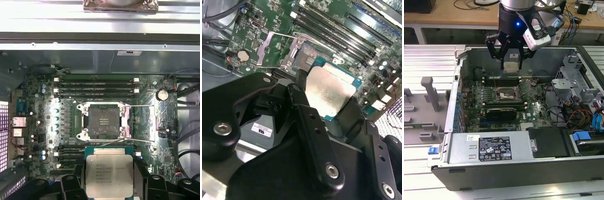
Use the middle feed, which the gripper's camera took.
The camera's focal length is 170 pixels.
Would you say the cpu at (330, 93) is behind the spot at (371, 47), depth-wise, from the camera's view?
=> Nope.
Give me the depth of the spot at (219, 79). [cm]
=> Depth: 29.5 cm.
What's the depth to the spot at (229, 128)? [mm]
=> Estimated at 64 mm.
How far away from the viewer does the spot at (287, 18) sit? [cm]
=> It's about 26.8 cm away.
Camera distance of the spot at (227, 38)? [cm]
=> It's roughly 31.5 cm from the lens.
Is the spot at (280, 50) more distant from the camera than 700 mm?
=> Nope.
